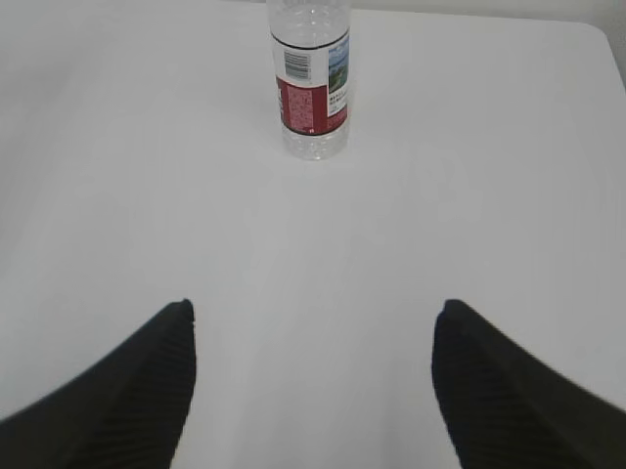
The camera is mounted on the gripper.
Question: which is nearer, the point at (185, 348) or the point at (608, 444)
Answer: It's the point at (608, 444).

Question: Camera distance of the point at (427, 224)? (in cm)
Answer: Roughly 37.9 cm.

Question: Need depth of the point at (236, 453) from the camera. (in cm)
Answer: Roughly 28.2 cm from the viewpoint.

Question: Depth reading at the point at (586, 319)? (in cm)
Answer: Close to 32.7 cm.

